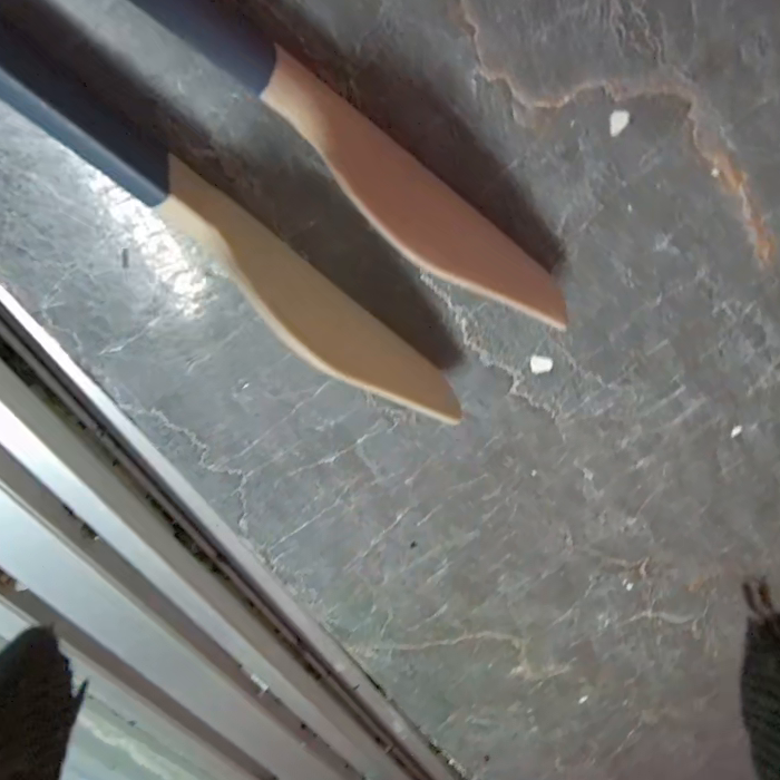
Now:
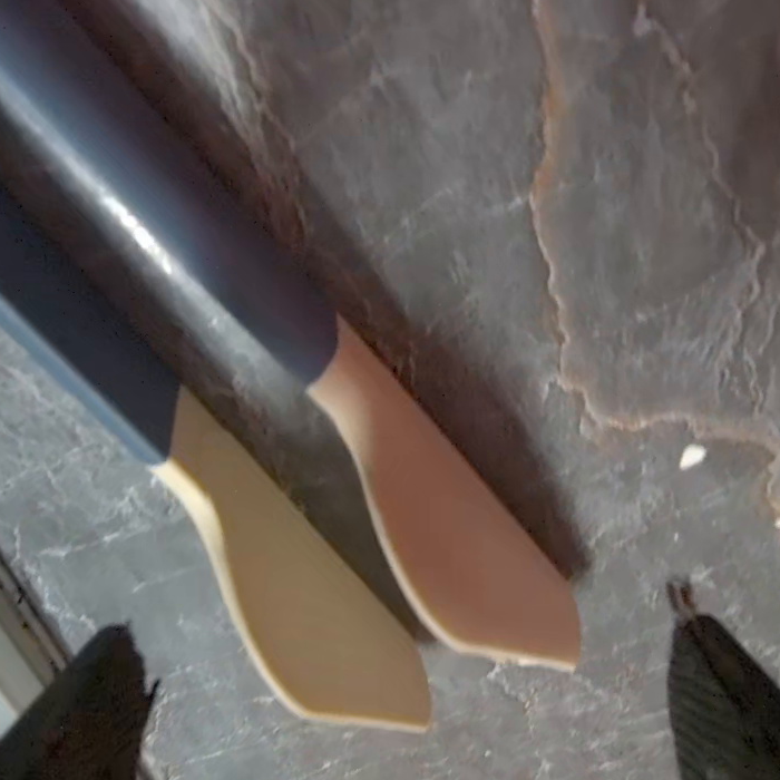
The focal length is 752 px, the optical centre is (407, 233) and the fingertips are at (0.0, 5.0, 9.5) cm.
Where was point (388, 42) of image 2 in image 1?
out of view
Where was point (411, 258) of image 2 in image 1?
out of view
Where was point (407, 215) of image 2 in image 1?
out of view
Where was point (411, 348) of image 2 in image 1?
[349, 71]
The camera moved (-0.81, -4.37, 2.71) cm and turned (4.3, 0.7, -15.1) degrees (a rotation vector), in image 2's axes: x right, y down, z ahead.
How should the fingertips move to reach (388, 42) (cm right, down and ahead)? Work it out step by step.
Match in image 1: out of view, so can't triangulate
Estimated depth ≈ 10.8 cm
Right of the camera = (x - centre x) × depth / focal length = (388 - 407) × 10.8 / 752 = -0.3 cm
Down from the camera = (y - centre y) × depth / focal length = (42 - 233) × 10.8 / 752 = -2.7 cm
Offset = (right, down, depth) - fingertips = (-0.3, -2.7, 10.8) - (0.0, 5.0, 9.5) = (-0.3, -7.7, 1.3) cm
If I closed now, would that point be between the fingertips? no
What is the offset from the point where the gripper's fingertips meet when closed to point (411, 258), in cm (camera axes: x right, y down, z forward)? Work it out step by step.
Match in image 1: out of view, so can't triangulate
Estimated depth ≈ 12.9 cm
Right of the camera = (x - centre x) × depth / focal length = (411 - 407) × 12.9 / 752 = 0.1 cm
Down from the camera = (y - centre y) × depth / focal length = (258 - 233) × 12.9 / 752 = 0.4 cm
Offset = (right, down, depth) - fingertips = (0.1, 0.4, 12.9) - (0.0, 5.0, 9.5) = (0.1, -4.6, 3.4) cm
If I closed now, would that point be between the fingertips? no
